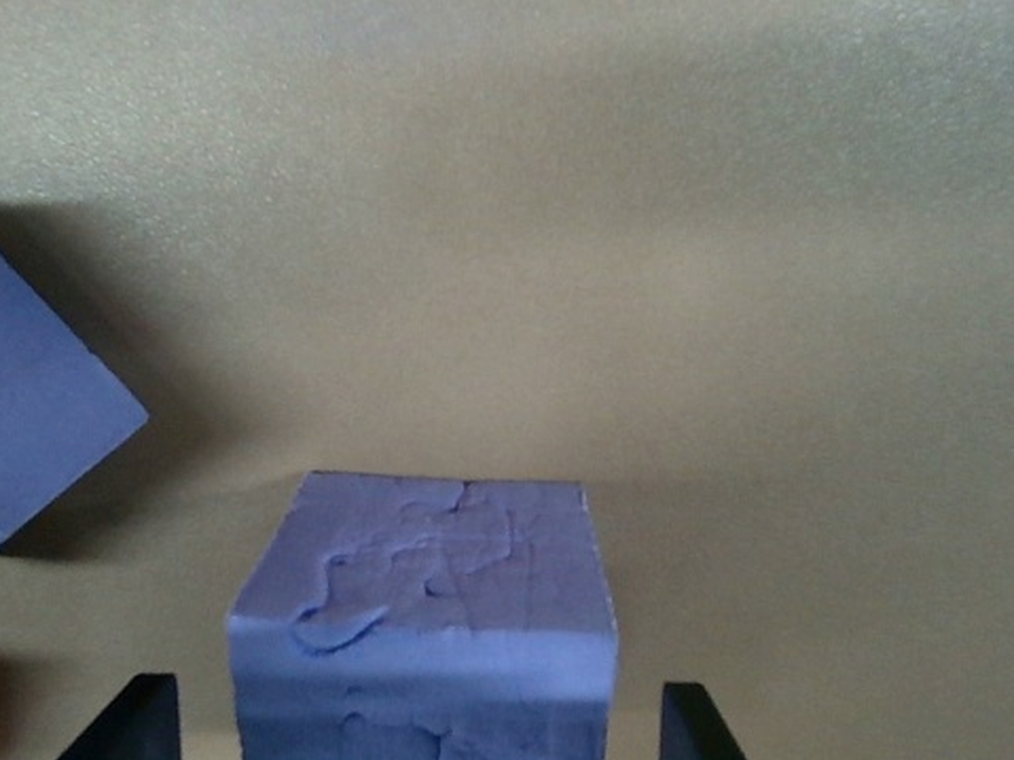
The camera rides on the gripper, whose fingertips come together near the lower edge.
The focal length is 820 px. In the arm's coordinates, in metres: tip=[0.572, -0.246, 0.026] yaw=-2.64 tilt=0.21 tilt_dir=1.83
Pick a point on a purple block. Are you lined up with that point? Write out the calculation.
Purple block: pixel (420, 691)
Spot straight below the gripper: (420, 723)
Offset right in the picture: about 0.004 m
Offset up in the picture: about 0.026 m
Picture right, in the arm's axes = (cos(yaw), sin(yaw)) = (cos(-2.64), sin(-2.64)) = (-0.877, -0.481)
Picture up, in the arm's axes = (-sin(yaw), cos(yaw)) = (0.481, -0.877)
Move = offset right * picture right + offset up * picture up = 0.004 * (-0.877, -0.481) + 0.026 * (0.481, -0.877) = (0.009, -0.025) m
New position = tip + move = (0.572, -0.246) + (0.009, -0.025) = (0.581, -0.271) m
Distance to move = sqrt(0.009^2 + (-0.025)^2) = 0.027 m
Lined up (within 0.02 m)? 0.027 >= 0.02, so no
